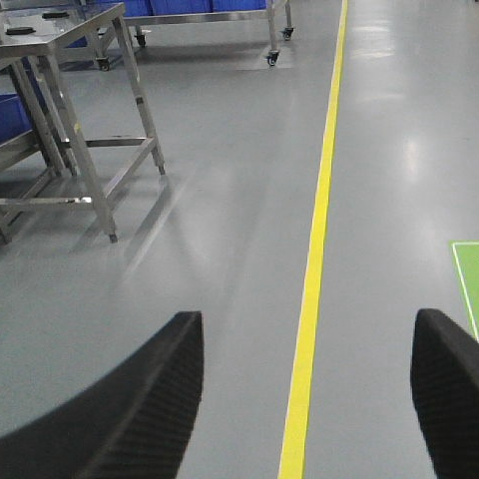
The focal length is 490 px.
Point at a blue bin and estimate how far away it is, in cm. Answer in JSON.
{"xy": [9, 110], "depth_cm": 229.6}
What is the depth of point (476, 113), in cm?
280.1
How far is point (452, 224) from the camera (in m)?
1.928
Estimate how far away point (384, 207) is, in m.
2.065
